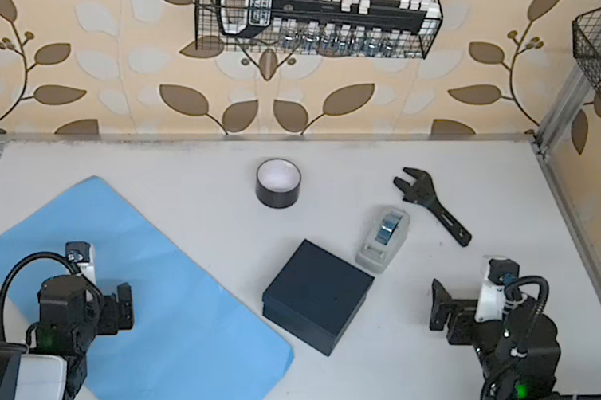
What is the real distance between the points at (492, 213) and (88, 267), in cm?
74.5
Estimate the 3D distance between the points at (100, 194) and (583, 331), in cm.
88.1
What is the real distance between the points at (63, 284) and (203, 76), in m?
0.54
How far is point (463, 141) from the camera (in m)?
1.24
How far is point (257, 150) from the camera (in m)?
1.22
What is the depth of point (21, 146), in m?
1.23
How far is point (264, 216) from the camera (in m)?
1.10
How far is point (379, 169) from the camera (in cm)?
117.3
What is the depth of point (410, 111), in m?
1.21
